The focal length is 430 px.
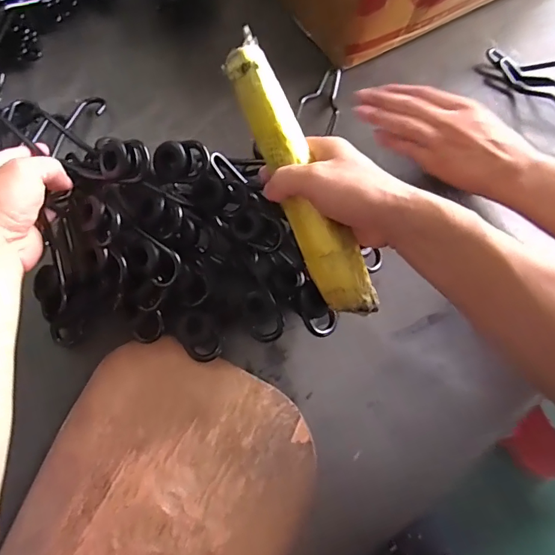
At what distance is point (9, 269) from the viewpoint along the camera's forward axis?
29.8 cm

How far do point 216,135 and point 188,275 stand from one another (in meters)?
0.198

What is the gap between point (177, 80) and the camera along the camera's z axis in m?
0.522

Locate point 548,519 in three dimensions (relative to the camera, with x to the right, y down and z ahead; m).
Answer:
(0.549, 0.484, 1.008)

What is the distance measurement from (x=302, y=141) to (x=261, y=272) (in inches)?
5.34

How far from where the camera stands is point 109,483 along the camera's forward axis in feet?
1.236

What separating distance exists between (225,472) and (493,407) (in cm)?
24.9

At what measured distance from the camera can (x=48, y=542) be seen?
360 millimetres

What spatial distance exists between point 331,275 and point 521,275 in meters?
0.129

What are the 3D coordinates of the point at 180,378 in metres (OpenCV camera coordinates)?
(-0.089, 0.087, 0.398)

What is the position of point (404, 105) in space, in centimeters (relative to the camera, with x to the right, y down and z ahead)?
(13.0, -18.0, 43.8)

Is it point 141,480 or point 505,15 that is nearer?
point 141,480

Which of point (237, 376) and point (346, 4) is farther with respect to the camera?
point (346, 4)

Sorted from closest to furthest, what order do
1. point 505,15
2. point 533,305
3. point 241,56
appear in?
point 533,305 → point 241,56 → point 505,15

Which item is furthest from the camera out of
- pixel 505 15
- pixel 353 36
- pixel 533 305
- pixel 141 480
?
pixel 505 15

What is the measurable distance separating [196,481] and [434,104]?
420mm

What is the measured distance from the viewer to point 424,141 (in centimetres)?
44.5

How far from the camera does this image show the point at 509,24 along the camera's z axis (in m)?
0.590

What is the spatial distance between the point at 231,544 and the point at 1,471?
19.0 cm

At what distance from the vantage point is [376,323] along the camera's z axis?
17.42 inches

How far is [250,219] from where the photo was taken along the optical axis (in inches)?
14.65

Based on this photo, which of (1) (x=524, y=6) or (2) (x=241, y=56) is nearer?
(2) (x=241, y=56)

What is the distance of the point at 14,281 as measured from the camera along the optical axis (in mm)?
302
